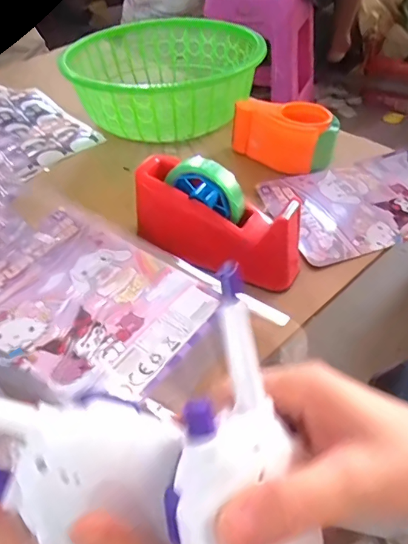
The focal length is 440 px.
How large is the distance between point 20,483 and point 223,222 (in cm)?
33.6

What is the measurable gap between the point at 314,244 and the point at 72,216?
0.969 feet

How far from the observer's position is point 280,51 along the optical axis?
1288 mm

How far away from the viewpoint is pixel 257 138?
2.140 ft

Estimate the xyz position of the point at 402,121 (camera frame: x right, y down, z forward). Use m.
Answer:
(0.740, -0.563, 1.627)

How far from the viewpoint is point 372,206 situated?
1.934ft

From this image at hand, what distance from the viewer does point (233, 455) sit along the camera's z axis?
0.569 ft

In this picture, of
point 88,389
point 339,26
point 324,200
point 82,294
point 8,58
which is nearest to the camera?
point 88,389

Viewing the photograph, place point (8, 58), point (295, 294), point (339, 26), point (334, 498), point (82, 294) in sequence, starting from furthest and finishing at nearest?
point (339, 26) → point (8, 58) → point (295, 294) → point (82, 294) → point (334, 498)

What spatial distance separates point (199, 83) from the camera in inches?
24.68

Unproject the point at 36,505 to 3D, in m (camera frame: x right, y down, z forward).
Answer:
(-0.072, 0.101, 0.188)

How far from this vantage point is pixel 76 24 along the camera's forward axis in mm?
2418

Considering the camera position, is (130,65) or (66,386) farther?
(130,65)

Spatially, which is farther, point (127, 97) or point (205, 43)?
point (205, 43)

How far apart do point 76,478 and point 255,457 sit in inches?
3.12

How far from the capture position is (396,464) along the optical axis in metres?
0.174

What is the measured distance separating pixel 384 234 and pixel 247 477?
455 millimetres

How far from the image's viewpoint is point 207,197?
49.4 centimetres

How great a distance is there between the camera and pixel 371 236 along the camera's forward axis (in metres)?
0.552

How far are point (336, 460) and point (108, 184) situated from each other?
0.572m

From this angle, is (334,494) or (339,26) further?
(339,26)

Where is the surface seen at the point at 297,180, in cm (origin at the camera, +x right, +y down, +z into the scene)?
(13.5, -13.3, 62.9)

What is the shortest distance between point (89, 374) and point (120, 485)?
18.3 cm
